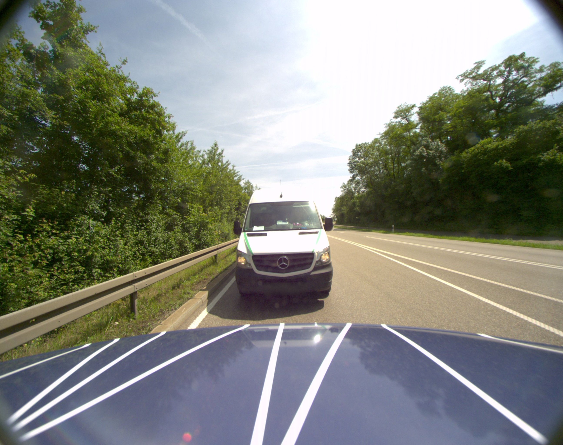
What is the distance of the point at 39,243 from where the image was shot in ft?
13.9

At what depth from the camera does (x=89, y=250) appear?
16.1 feet

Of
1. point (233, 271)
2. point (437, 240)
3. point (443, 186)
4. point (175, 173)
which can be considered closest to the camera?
point (233, 271)

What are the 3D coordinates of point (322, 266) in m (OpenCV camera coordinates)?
(0.74, 0.76, 3.62)

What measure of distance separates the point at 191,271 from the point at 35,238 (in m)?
3.13

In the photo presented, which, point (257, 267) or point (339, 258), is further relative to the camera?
point (339, 258)

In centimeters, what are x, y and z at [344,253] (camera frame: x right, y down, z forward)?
(322, 149, 1034)

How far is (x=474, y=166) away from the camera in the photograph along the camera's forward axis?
18.6 metres

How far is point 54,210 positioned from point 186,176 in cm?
635

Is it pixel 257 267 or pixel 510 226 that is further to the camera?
pixel 510 226

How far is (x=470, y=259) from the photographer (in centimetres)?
803

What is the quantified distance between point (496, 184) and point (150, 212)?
2688 cm

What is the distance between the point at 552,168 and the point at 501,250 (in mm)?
11889

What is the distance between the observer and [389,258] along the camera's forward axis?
8.70 m

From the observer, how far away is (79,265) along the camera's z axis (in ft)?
14.2

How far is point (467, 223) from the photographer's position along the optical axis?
2304 cm

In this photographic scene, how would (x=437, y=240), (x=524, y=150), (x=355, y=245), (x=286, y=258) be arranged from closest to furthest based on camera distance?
(x=286, y=258) < (x=355, y=245) < (x=437, y=240) < (x=524, y=150)

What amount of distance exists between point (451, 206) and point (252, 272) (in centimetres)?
3204

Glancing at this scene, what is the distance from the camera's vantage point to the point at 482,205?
2037cm

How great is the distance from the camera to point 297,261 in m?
3.37

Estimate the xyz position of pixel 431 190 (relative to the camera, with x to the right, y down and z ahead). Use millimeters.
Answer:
(18440, -4246, 24513)

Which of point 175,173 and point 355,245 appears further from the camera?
point 355,245

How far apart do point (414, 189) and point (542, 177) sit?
11.7 metres
